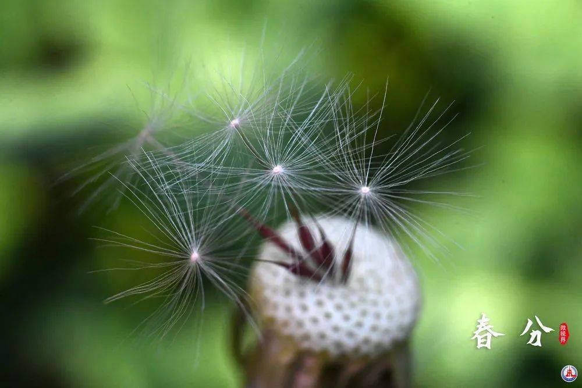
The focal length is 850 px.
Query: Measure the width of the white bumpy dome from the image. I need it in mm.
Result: 10 mm
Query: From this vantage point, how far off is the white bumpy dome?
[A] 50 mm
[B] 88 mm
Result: [A]
